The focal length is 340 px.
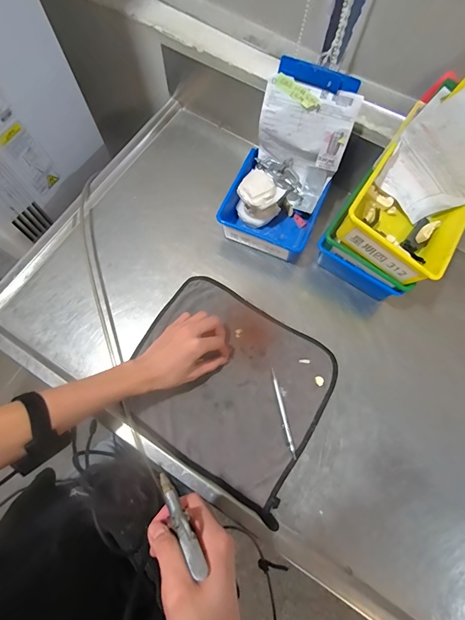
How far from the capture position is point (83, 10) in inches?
28.21

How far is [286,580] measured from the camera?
125.3cm

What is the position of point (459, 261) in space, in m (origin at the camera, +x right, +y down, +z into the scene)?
(0.429, -0.092, 0.640)

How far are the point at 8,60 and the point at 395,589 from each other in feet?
3.112

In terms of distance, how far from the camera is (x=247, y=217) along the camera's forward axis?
0.605 metres

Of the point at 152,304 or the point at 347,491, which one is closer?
the point at 347,491

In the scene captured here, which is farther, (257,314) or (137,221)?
(137,221)

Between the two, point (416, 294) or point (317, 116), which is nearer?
point (317, 116)

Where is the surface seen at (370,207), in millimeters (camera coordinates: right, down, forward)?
(218, -162, 533)

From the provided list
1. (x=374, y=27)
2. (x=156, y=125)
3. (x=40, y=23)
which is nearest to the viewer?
(x=374, y=27)

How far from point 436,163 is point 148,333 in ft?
1.693

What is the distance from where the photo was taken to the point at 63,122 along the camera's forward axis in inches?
25.20

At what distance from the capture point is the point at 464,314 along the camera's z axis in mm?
590

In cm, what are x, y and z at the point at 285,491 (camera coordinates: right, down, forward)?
(7.7, 26.4, 49.2)

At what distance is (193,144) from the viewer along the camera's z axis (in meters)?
0.693

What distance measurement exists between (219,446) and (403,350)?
13.21 inches

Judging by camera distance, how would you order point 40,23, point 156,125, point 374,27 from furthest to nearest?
point 156,125 → point 40,23 → point 374,27

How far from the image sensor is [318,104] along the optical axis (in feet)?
1.683

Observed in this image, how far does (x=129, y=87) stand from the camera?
2.897 feet

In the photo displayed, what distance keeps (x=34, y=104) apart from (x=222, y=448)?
0.653 meters

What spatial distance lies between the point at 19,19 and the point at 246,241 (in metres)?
0.473

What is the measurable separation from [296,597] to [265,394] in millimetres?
1134

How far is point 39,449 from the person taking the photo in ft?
1.385
